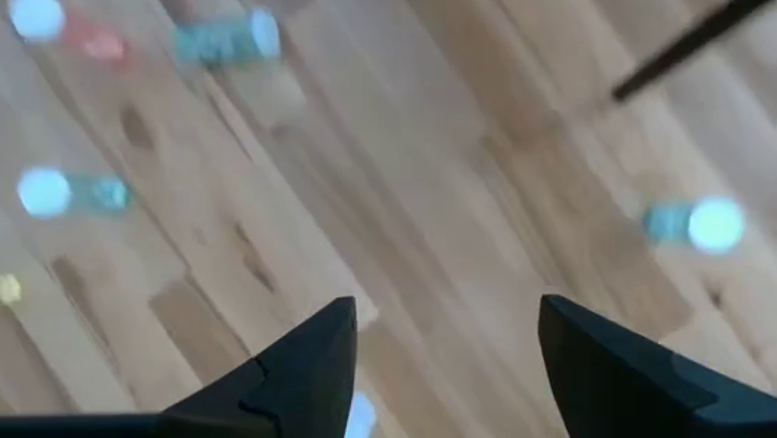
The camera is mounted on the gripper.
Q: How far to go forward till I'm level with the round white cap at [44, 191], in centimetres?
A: 16.2 centimetres
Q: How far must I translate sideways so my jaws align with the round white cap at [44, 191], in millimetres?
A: left 220 millimetres
